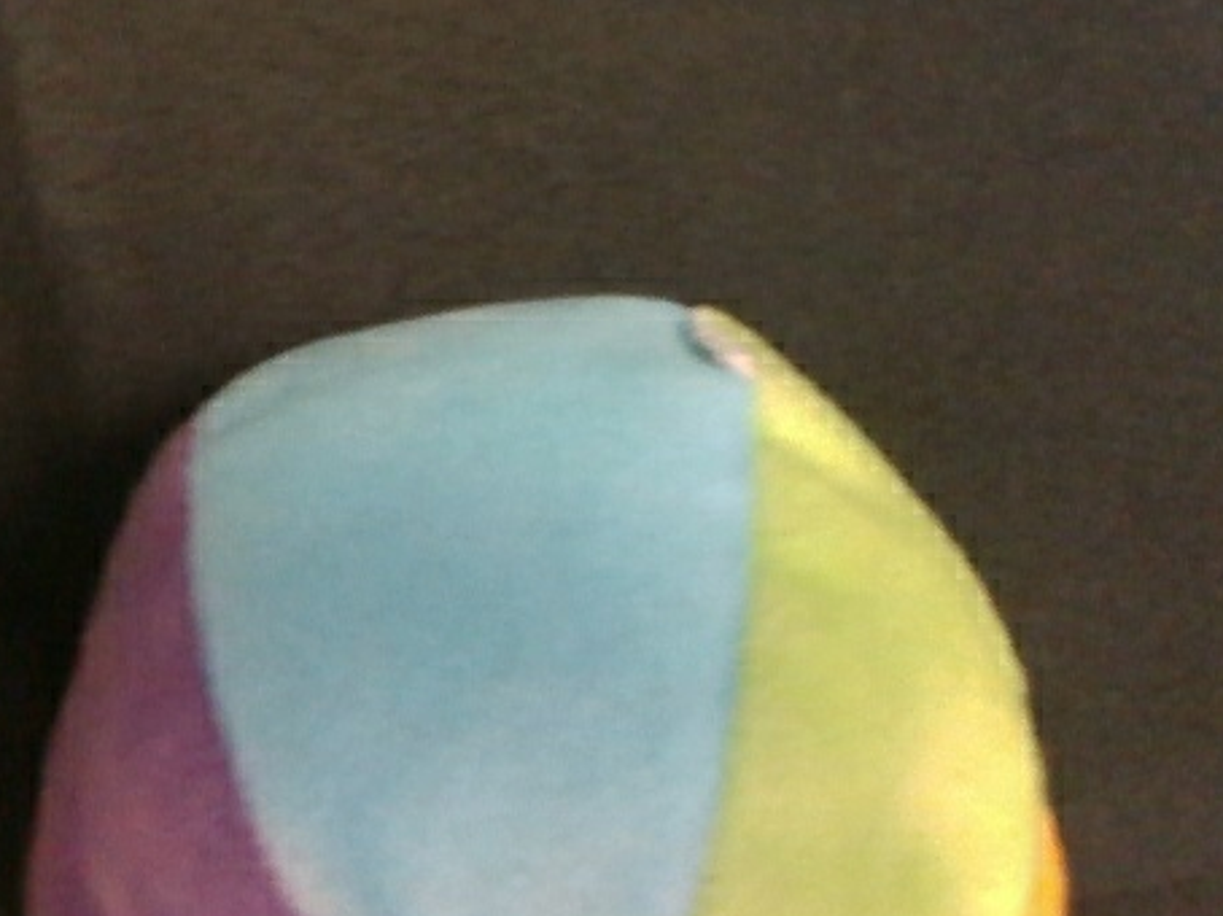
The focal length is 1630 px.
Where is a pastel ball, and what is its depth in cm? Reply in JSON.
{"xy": [534, 666], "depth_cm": 13.4}
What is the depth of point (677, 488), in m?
0.145
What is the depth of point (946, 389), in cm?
23.0
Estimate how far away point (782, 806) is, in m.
0.134
